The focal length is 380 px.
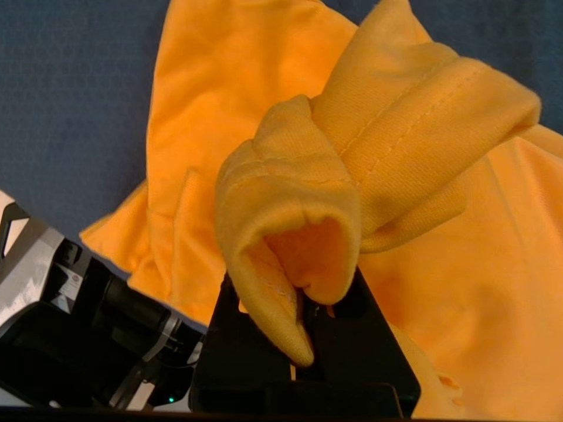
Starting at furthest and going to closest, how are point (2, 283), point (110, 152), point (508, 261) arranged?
1. point (2, 283)
2. point (110, 152)
3. point (508, 261)

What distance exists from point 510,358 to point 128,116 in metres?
0.207

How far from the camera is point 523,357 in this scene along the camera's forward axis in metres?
0.155

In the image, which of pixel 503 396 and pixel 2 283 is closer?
pixel 503 396

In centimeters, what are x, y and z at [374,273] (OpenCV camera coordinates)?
(3.7, 2.5, 15.8)

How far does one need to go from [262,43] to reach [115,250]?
0.132 m

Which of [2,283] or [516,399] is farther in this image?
[2,283]

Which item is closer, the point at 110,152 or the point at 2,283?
the point at 110,152

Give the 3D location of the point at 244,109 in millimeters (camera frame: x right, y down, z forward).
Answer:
(-18, -49, 180)

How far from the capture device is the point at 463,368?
0.523 feet

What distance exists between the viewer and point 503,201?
15.3 centimetres

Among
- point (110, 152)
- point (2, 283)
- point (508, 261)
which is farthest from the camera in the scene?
point (2, 283)

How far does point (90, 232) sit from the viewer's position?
0.201 metres

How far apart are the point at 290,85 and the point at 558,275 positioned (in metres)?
0.139

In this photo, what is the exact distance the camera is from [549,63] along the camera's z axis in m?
0.174

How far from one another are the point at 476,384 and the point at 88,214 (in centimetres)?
21.5

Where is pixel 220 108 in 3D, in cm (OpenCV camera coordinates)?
(-3.0, -5.0, 18.0)

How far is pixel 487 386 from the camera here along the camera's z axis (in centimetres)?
15.8

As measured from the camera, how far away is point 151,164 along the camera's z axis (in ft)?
0.606

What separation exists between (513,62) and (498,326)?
11.6cm

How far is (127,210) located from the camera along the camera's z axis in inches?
7.68

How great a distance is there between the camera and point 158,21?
0.186 metres

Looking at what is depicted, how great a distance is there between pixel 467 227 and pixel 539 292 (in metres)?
0.040
